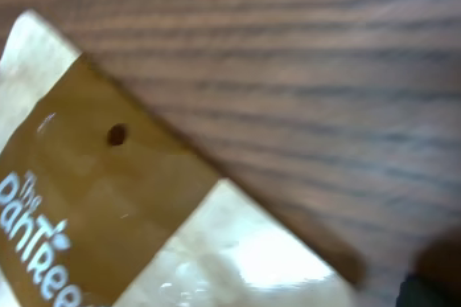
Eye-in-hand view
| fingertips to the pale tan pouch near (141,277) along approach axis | 29 mm |
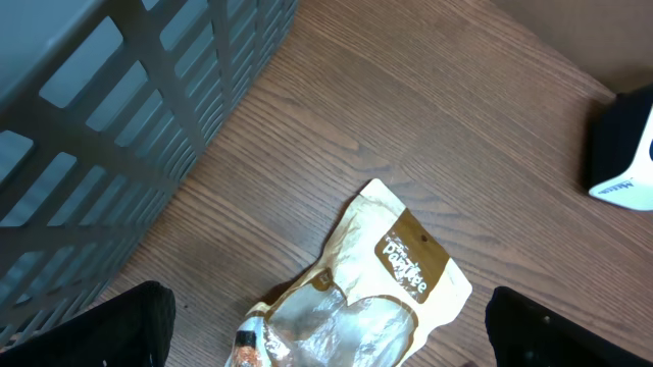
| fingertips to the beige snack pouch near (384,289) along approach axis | 152 mm |
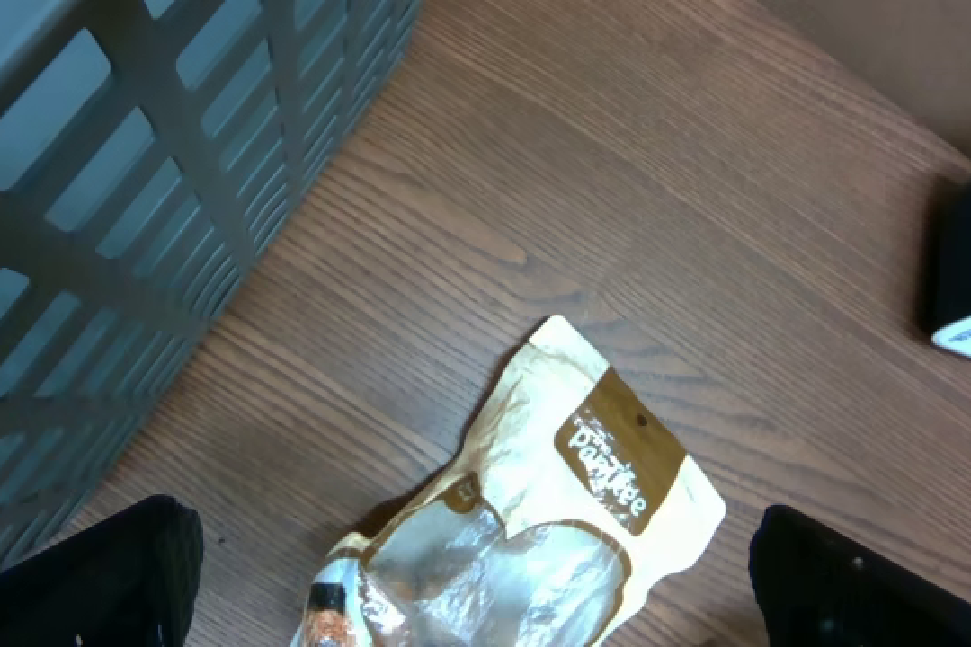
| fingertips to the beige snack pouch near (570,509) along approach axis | 152 mm |
